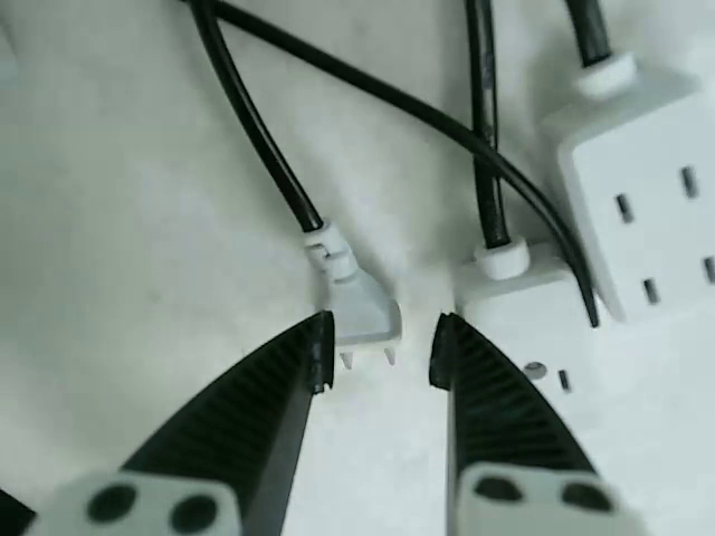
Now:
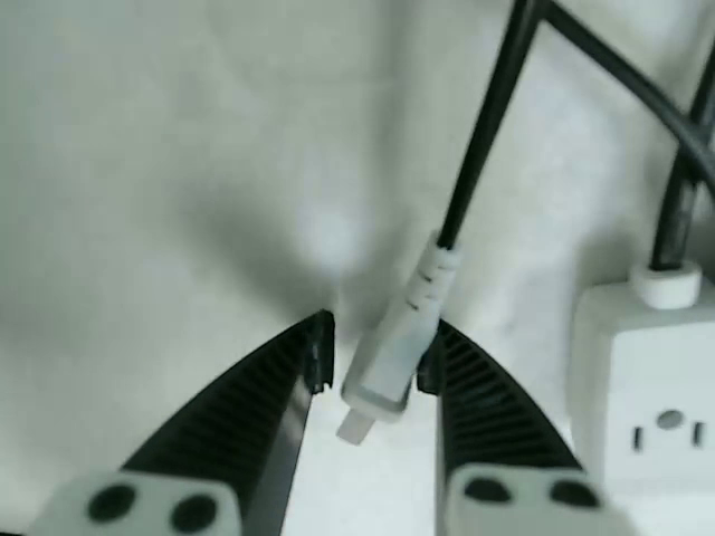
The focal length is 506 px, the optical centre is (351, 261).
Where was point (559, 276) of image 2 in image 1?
[430, 262]
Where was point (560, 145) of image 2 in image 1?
[391, 166]
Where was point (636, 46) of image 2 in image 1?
[419, 84]
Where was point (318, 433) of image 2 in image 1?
hidden
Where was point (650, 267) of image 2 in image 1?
[485, 246]
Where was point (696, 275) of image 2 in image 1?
[520, 246]
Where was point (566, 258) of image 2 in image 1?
[431, 248]
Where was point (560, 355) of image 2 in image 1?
hidden
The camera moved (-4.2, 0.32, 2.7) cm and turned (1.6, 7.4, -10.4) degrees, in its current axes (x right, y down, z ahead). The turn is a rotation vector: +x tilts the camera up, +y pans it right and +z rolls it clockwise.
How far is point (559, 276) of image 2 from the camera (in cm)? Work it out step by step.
Same point in image 1: (430, 262)
Lens distortion: small
With the camera's turn undone = (430, 262) rotated by (-1.6, -7.4, 10.4) degrees = (362, 284)
Disparity in x = 362 − 559 = -197 px
Pixels from centre = 362 − 351 = 11 px
Depth = (focal length × move right − pixels from centre × move ahead) / disparity = (506 × (-4.2) − 11 × 2.7) / (-197) = (-2125.2 − 29.7) / (-197) = -2154.9 / (-197) = 10.9 cm
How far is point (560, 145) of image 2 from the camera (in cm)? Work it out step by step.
Same point in image 1: (391, 166)
Lens distortion: small
With the camera's turn undone = (391, 166) rotated by (-1.6, -7.4, 10.4) degrees = (341, 184)
Disparity in x = 341 − 560 = -219 px
Pixels from centre = 341 − 351 = -10 px
Depth = (focal length × move right − pixels from centre × move ahead) / disparity = (506 × (-4.2) − (-10) × 2.7) / (-219) = (-2125.2 − (-27)) / (-219) = -2098.2 / (-219) = 9.6 cm
